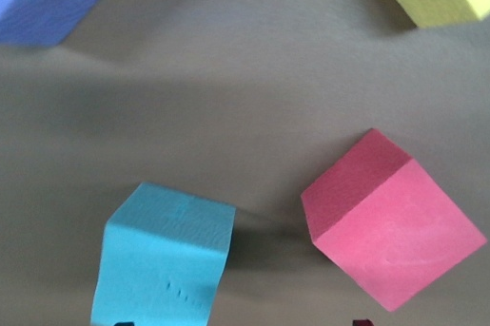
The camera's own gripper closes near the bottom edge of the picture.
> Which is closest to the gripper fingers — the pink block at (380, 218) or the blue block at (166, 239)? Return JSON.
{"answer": "blue block"}
